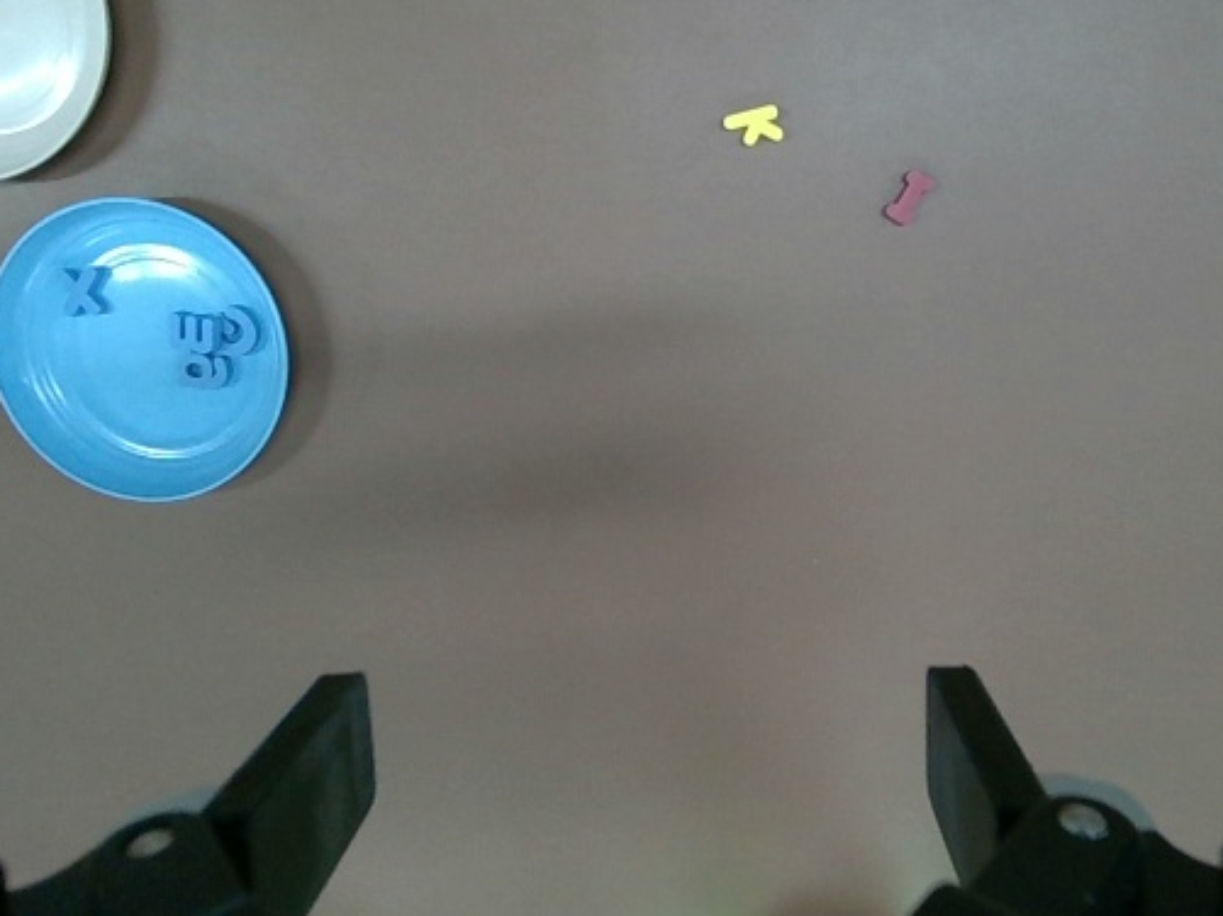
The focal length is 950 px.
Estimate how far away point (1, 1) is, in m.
0.583
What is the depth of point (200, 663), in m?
0.668
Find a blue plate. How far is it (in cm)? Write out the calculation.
Position in the image: (132, 332)
Edge pixels: (23, 236), (249, 462)
Apparent size = √((249 - 23)² + (462 - 236)²) = 320 px
Actual size ≈ 20.1 cm
Distance = focal length × actual size / apparent size = 950 × 20.1 / 320 = 59.7 cm
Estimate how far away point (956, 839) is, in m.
0.130
